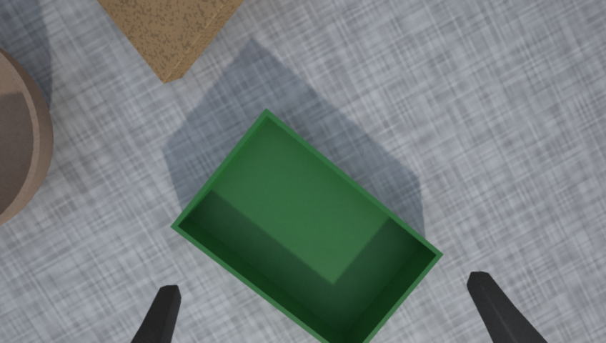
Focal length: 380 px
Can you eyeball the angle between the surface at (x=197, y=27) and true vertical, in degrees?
54
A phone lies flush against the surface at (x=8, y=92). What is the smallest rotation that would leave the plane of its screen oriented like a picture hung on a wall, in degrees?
55
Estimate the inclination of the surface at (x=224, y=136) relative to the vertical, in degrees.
90
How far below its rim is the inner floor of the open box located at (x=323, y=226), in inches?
0.9
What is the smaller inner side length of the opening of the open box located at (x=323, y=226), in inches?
2.7
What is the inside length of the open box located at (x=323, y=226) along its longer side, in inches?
4.3
